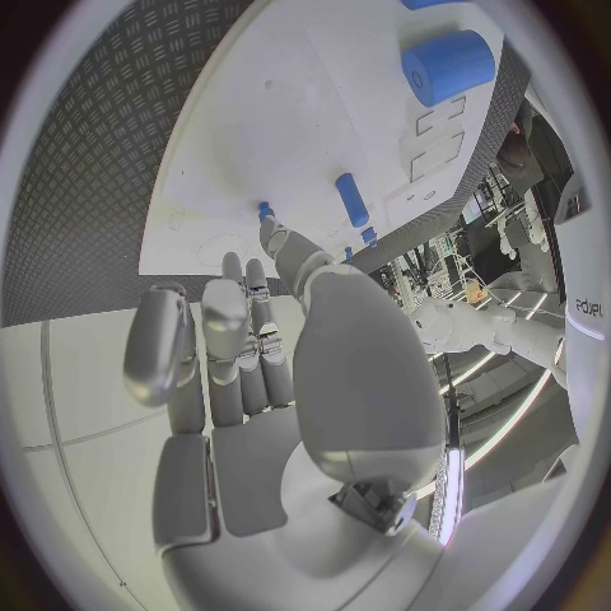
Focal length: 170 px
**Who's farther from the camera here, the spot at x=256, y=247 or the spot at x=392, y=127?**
spot at x=256, y=247

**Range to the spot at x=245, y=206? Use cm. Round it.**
14

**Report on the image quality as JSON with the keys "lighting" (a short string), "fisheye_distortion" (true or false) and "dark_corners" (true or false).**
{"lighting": "bright indoor light", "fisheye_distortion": true, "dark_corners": true}

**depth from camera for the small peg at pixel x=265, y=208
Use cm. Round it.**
15

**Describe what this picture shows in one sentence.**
A grey robotic hand with several jointed fingers reaches toward a white board holding blue cylinders of different sizes, with a cluttered workspace in the background.

